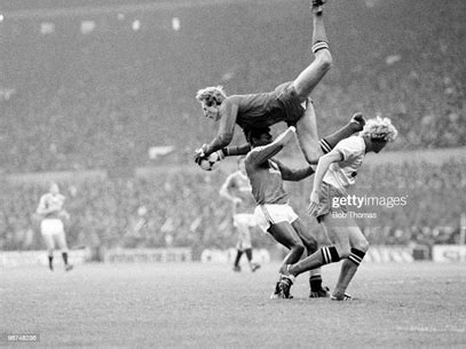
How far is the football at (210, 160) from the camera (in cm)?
1133.6
